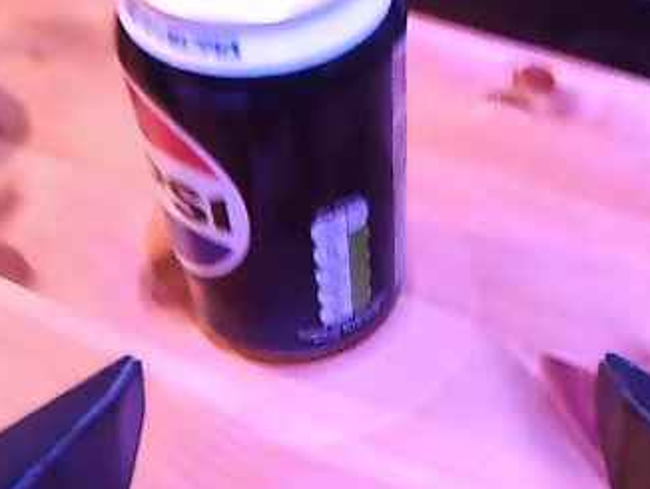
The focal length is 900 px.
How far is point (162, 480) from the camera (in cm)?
22.7
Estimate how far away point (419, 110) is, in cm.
31.9
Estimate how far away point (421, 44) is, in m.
0.345
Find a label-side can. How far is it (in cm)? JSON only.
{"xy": [260, 10], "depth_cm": 17.3}
